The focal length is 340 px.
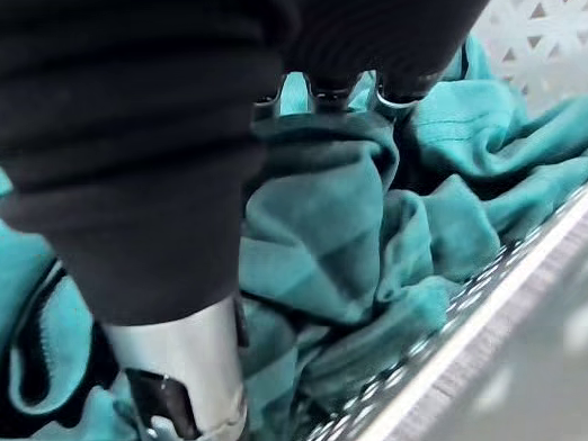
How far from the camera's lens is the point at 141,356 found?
59 mm

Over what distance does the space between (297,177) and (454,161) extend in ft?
0.264

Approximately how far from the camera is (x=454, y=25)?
0.067 metres

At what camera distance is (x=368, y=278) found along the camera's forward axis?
110mm

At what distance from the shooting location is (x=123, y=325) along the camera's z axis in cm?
5.8

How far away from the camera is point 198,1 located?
0.143 ft

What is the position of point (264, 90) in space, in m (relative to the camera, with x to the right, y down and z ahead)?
(-0.005, -0.021, 0.056)

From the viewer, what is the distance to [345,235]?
108mm

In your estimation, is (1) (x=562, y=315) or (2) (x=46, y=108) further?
(1) (x=562, y=315)

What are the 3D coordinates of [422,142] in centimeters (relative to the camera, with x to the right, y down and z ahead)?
(5.4, -3.3, 15.3)

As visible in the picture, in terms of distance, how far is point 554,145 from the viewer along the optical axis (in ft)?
0.527

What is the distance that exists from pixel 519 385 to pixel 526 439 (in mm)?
14

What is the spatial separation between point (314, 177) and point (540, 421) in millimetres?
83

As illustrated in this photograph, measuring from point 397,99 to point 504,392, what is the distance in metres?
0.084

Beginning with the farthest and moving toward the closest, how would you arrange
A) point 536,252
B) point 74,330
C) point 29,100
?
point 536,252 > point 74,330 > point 29,100

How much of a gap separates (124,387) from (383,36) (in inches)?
3.85

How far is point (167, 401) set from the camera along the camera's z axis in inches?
2.40

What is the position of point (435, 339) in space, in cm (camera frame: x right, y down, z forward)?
(4.1, 3.5, 10.0)

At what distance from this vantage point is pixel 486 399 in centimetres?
8.6

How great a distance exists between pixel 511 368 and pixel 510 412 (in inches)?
0.48

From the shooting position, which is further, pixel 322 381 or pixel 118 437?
pixel 322 381

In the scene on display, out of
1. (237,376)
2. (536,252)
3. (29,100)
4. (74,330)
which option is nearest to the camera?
(29,100)
